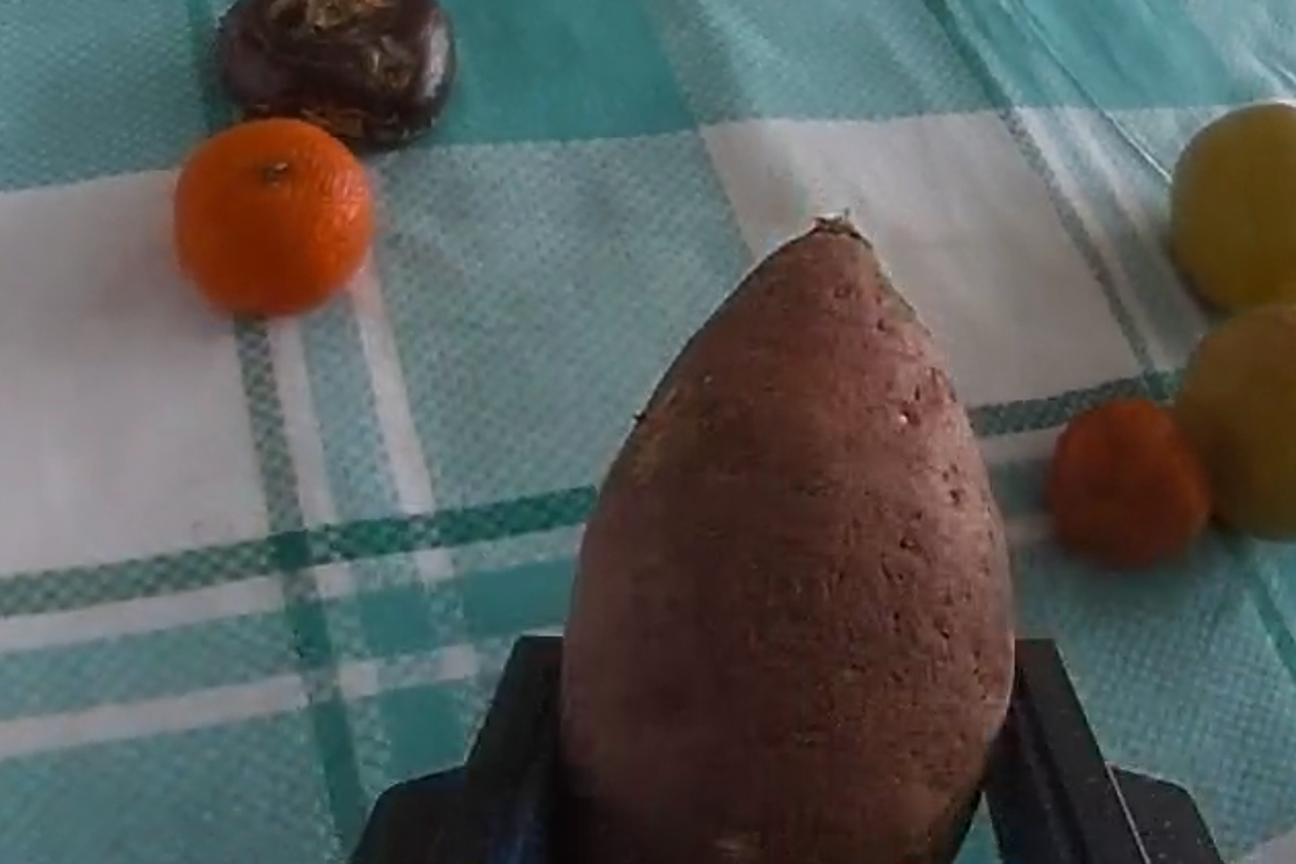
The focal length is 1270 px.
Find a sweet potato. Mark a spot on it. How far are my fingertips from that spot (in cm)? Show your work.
Where the fingertips would meet: pixel (775, 676), depth ~ 13.1 cm
Sweet potato: pixel (787, 622), depth ~ 10.0 cm
Ahead = object depth - fingertip depth = 10.0 - 13.1 = -3.1 cm
Right of the fingertips ~ 0.1 cm
Down from the fingertips ~ -1.3 cm
Distance = sqrt(ahead**2 + right**2 + down**2) = sqrt((-3.1)**2 + 0.1**2 + (-1.3)**2) = 3.4 cm
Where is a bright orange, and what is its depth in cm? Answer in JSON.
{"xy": [274, 206], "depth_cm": 19.2}
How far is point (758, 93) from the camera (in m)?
0.273
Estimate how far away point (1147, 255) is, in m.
0.287
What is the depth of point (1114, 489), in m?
0.219
